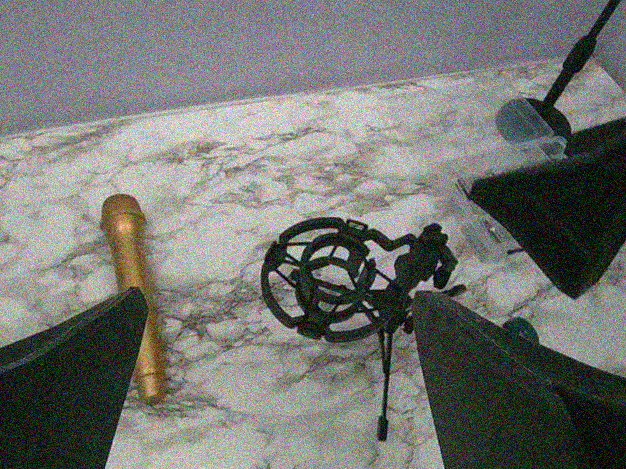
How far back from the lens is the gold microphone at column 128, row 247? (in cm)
49.5 centimetres.

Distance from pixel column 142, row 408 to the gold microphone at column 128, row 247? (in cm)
16.7 centimetres.

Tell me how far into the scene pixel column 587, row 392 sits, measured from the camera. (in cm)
7.0 centimetres.

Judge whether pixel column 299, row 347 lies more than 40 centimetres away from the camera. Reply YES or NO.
YES.

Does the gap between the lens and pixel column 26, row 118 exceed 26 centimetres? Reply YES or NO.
YES.

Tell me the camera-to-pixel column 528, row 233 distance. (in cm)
23.1 centimetres.

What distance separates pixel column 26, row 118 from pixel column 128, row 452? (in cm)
45.1 centimetres.

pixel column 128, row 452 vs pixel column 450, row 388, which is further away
Pixel column 128, row 452.

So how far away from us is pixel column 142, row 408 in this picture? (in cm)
44.0 centimetres.

